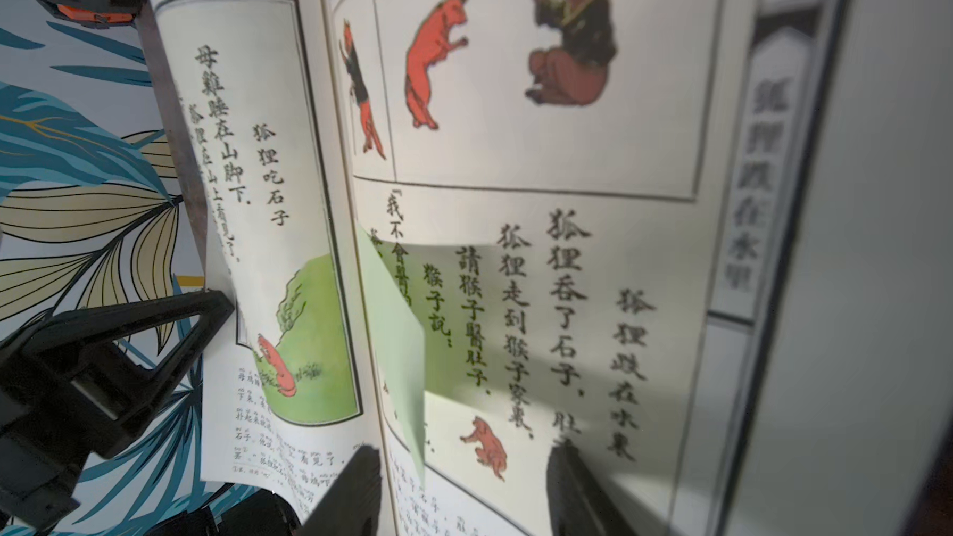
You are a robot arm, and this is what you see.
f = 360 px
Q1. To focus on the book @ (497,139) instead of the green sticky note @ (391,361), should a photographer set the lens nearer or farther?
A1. nearer

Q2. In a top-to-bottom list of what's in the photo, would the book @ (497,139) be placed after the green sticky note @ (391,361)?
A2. no

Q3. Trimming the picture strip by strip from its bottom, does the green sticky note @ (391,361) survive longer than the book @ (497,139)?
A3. no

